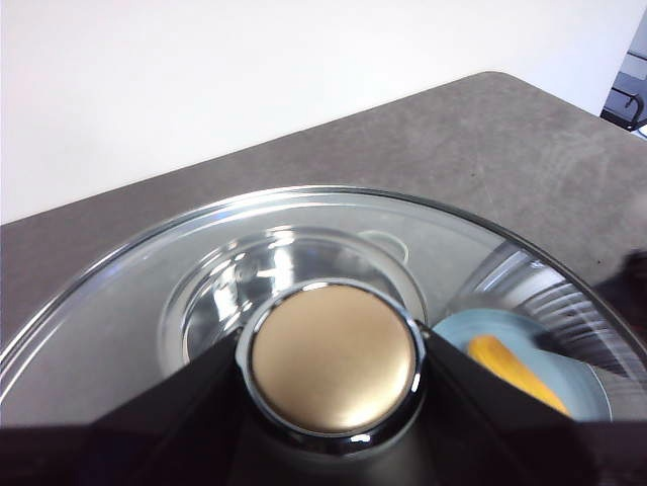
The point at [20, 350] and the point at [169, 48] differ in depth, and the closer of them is the point at [20, 350].
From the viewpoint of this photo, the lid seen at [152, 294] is nineteen centimetres away.
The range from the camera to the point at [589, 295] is eighteen centimetres.
